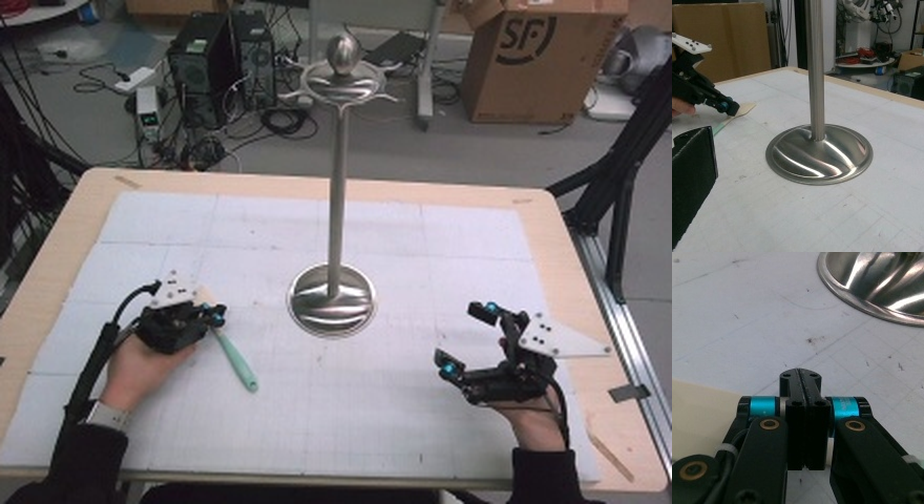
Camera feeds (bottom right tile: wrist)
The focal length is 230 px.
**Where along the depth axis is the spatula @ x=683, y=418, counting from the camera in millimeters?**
114

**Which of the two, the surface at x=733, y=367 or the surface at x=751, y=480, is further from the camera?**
surface at x=733, y=367

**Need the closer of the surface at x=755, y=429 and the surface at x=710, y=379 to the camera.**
surface at x=755, y=429

